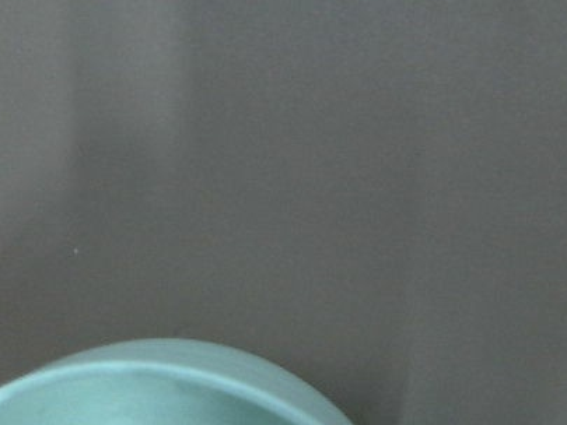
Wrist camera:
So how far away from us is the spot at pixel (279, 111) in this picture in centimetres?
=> About 18.5 cm
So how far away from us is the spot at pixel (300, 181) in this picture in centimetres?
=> About 19.0 cm
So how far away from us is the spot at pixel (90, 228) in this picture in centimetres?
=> About 20.1 cm
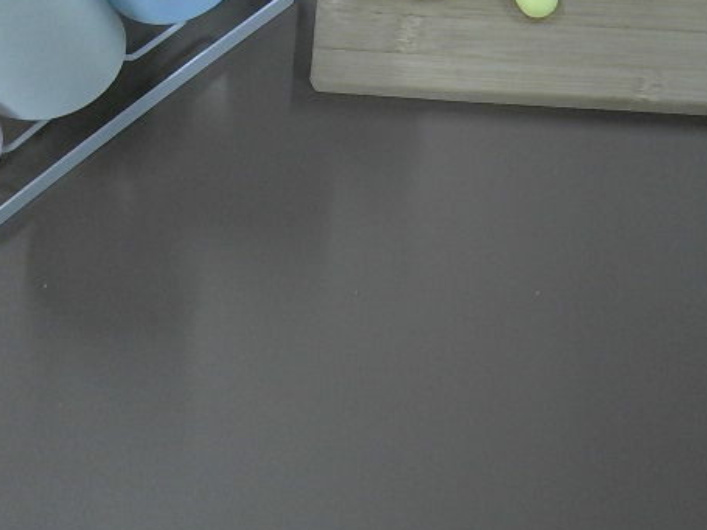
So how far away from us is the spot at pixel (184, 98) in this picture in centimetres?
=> About 42.7 cm
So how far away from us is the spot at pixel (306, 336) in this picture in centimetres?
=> About 40.7 cm
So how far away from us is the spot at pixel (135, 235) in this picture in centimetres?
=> About 42.3 cm
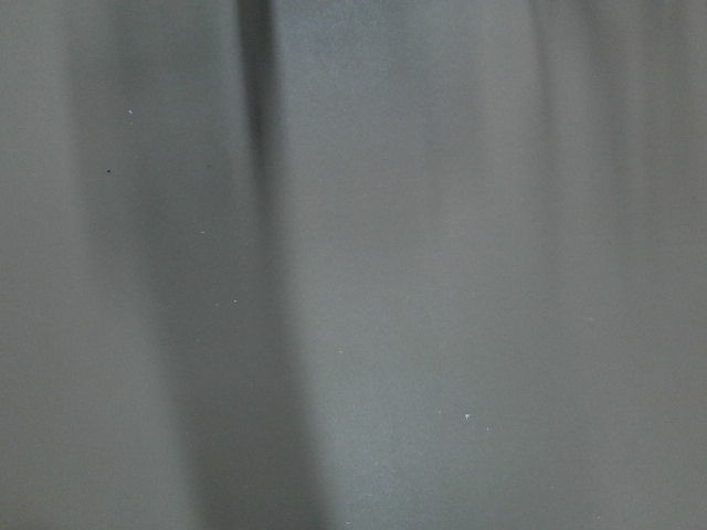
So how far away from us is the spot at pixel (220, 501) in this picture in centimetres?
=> About 36.6 cm
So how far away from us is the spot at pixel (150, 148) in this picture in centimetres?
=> About 35.0 cm
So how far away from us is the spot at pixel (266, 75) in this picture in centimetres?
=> About 34.6 cm
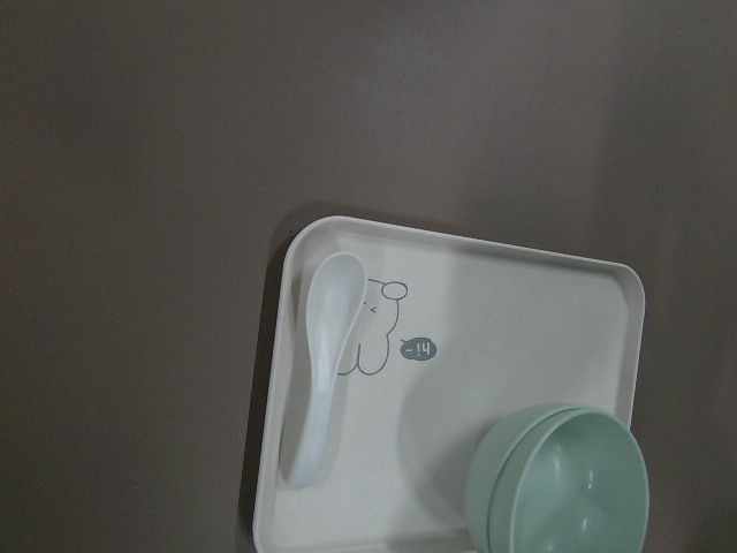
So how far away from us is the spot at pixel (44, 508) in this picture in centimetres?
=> About 27.6 cm
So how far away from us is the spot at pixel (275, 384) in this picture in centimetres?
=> About 31.5 cm
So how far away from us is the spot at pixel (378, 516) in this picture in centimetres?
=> About 35.9 cm
